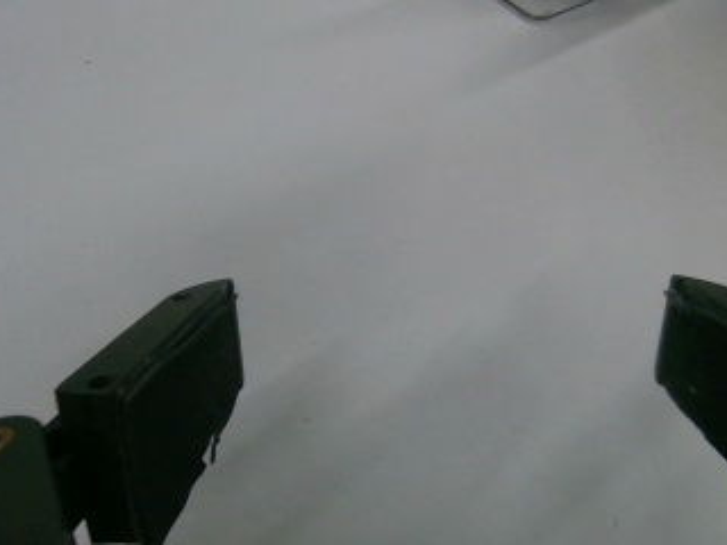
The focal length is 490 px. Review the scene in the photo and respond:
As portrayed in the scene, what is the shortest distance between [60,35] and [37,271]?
4.47 inches

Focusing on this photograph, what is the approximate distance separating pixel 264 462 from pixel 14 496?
6.7 cm

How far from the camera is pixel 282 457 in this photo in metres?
0.115

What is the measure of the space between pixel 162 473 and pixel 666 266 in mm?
140

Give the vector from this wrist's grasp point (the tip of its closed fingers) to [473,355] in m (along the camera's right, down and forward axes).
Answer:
(0.011, 0.014, 0.014)

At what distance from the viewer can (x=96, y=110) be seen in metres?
0.178

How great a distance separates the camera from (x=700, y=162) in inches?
6.40

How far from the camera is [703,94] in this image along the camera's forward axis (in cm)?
18.2

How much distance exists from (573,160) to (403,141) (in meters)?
0.059

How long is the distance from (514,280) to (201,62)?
0.144 metres

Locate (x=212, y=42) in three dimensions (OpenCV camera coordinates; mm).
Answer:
(-60, -91, 199)

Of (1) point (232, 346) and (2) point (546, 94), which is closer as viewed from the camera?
(1) point (232, 346)

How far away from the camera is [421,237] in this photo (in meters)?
0.147

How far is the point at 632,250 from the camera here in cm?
14.3

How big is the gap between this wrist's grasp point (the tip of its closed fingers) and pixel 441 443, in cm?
3.3

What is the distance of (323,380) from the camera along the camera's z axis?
0.124 m

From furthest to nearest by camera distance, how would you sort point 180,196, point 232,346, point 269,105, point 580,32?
point 580,32 → point 269,105 → point 180,196 → point 232,346

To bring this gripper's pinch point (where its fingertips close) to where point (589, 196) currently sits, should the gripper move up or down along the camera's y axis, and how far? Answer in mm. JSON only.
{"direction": "up", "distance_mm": 32}

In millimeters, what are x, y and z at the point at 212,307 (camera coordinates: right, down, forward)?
(-24, 6, 80)

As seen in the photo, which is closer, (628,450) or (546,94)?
(628,450)

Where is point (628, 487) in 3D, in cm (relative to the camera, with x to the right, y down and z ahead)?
(6.1, 4.9, 10.8)

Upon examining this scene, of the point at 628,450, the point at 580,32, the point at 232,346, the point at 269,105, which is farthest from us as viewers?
the point at 580,32

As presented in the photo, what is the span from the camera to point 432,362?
0.126m

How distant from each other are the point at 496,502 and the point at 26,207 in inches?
6.16

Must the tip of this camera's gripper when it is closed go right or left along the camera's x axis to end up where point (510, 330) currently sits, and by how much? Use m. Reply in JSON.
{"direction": "right", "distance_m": 0.022}

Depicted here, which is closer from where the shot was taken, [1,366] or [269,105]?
[1,366]

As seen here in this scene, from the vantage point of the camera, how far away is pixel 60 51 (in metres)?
0.196
